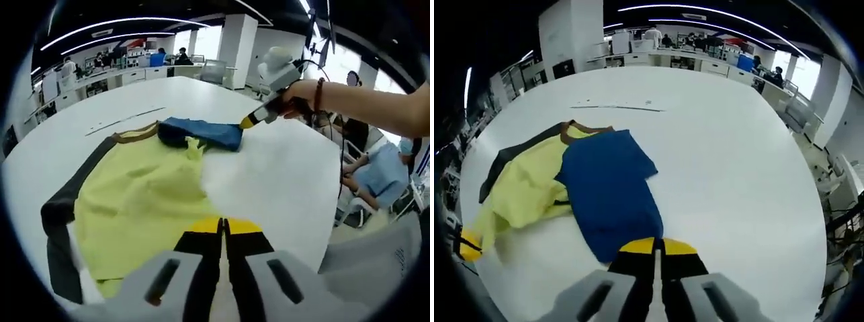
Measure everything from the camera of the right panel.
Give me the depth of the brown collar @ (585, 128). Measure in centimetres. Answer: 25.6 cm.
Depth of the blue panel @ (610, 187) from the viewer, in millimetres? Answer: 153 mm.
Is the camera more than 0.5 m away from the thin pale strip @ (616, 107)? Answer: No.
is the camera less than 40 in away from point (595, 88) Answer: Yes.
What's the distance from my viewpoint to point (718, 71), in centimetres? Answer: 148.3 cm.
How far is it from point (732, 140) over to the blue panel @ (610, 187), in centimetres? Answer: 25.3 cm.
